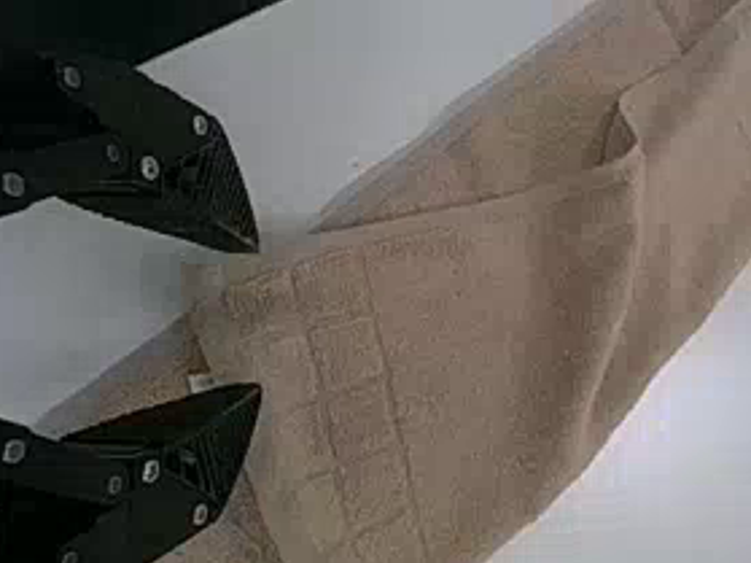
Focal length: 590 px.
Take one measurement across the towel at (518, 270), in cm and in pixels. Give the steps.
Real size ≈ 18.1 cm
Opposite edges: (409, 151), (636, 400)
Apparent size = √((636 - 409)² + (400 - 151)²) = 337 px
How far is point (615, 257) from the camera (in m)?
0.292
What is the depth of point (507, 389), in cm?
28.4
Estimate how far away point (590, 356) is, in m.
0.290
